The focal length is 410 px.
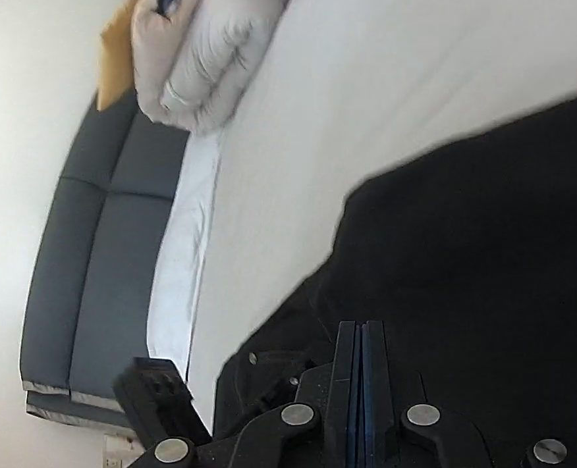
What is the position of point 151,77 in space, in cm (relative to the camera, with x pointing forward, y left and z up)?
(101.0, 38.3, 41.3)

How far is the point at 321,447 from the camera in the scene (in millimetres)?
78

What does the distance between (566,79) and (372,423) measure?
0.569 ft

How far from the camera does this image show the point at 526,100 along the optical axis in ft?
0.58

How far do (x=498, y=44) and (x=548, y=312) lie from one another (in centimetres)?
16.5

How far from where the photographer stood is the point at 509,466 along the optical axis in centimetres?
6.5

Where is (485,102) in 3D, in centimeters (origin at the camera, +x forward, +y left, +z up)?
(20.8, -11.0, 7.7)

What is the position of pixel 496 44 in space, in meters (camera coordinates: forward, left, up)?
(0.204, -0.120, 0.117)

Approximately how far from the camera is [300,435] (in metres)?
0.08

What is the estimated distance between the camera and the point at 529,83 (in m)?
0.17

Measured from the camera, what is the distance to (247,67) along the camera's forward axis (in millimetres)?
939

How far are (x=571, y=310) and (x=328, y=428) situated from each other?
0.340ft

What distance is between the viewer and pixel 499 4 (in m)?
0.21

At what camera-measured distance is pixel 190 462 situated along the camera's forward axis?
72 millimetres

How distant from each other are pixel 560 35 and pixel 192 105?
104.0 cm

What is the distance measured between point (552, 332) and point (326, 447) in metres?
0.10

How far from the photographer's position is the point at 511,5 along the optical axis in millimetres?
195
